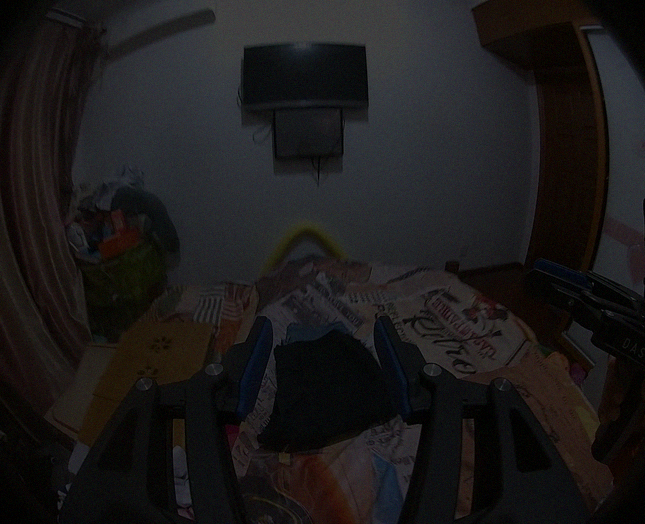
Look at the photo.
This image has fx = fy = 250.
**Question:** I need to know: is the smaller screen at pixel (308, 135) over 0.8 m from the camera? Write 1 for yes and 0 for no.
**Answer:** 1

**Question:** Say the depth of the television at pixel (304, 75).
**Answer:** 1.122 m.

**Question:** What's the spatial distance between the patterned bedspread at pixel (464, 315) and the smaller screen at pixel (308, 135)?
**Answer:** 1.184 m.

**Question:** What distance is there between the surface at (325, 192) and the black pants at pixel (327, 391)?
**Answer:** 1.257 m.

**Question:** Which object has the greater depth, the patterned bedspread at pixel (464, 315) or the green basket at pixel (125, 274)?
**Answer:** The green basket.

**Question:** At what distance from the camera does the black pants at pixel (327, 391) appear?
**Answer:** 0.418 m.

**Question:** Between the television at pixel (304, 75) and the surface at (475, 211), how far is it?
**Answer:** 1.588 m.

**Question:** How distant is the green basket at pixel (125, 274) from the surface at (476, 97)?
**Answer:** 2.613 m.

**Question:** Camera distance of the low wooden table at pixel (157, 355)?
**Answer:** 0.564 m.

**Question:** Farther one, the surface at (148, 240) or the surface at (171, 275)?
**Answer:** The surface at (171, 275).

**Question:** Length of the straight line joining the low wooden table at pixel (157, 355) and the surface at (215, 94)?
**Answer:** 1.404 m.

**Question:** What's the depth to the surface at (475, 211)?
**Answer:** 1.690 m.

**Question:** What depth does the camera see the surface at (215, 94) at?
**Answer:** 1.138 m.

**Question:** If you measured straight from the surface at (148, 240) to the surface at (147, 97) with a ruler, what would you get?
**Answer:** 0.963 m.

